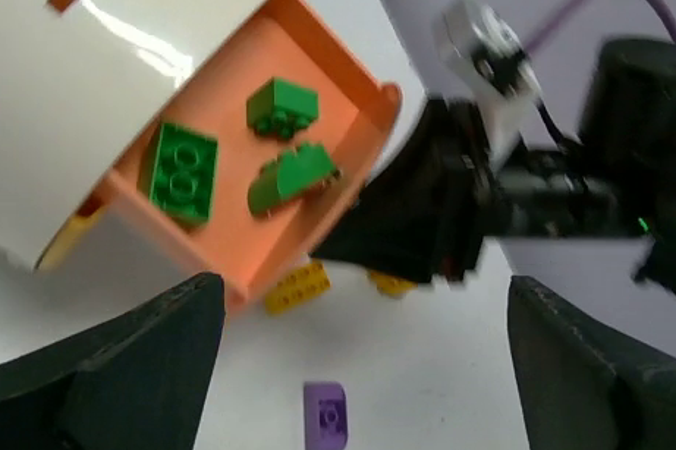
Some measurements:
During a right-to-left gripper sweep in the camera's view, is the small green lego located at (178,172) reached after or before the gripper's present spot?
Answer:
After.
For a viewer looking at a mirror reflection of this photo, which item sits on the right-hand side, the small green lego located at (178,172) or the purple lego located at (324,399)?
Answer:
The small green lego.
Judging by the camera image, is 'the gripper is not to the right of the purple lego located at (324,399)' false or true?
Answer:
False.
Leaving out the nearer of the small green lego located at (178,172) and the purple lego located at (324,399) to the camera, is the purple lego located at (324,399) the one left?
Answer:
Yes.
